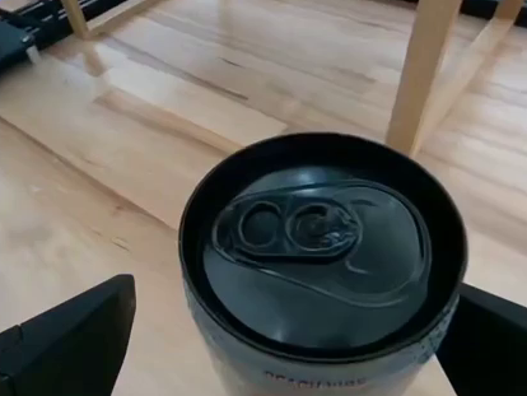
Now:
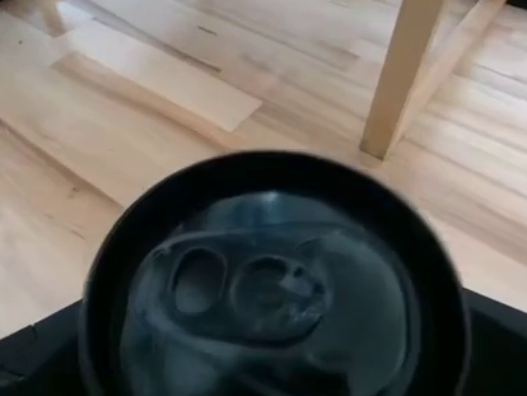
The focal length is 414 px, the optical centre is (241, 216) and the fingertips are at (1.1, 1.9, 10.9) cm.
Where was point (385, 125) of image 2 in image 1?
[404, 138]
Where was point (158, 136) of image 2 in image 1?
[190, 158]
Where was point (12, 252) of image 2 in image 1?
[64, 264]
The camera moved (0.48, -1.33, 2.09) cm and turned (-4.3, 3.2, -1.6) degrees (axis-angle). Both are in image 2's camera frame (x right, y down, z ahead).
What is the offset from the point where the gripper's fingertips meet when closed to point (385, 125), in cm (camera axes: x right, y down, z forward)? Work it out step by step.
In image 1: (404, 138)
Lens distortion: small
Corrected for the turn = (404, 138) rotated by (4.3, -3.2, 1.6) degrees = (383, 112)
Shift in y = 112 − 125 = -13 px
Pixels from centre = 112 − 216 = -104 px
Depth = (focal length × move down − pixels from centre × move ahead) ÷ shift = (414 × (-1.33) − (-104) × 2.09) ÷ (-13) = (-550.62 − (-217.36)) ÷ (-13) = -333.26 ÷ (-13) = 25.6 cm
Right of the camera = (x − centre x) × depth ÷ focal length = (385 − 241) × 25.6 ÷ 414 = 8.9 cm
Down from the camera = (y − centre y) × depth ÷ focal length = (125 − 216) × 25.6 ÷ 414 = -5.6 cm
Offset = (right, down, depth) − fingertips = (8.9, -5.6, 25.6) − (1.1, 1.9, 10.9) = (7.8, -7.5, 14.7) cm
Would closing now pinch that exact spot? no
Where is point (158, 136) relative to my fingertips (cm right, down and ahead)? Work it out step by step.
In image 1: (190, 158)
Lens distortion: small
Corrected for the turn = (190, 158) rotated by (4.3, -3.2, 1.6) degrees = (168, 124)
Shift in y = 124 − 136 = -12 px
Pixels from centre = 124 − 216 = -92 px
Depth = (focal length × move down − pixels from centre × move ahead) ÷ shift = (414 × (-1.33) − (-92) × 2.09) ÷ (-12) = (-550.62 − (-192.28)) ÷ (-12) = -358.34 ÷ (-12) = 29.9 cm
Right of the camera = (x − centre x) × depth ÷ focal length = (158 − 241) × 29.9 ÷ 414 = -6.0 cm
Down from the camera = (y − centre y) × depth ÷ focal length = (136 − 216) × 29.9 ÷ 414 = -5.8 cm
Offset = (right, down, depth) − fingertips = (-6.0, -5.8, 29.9) − (1.1, 1.9, 10.9) = (-7.1, -7.7, 19.0) cm
Would closing now pinch that exact spot? no
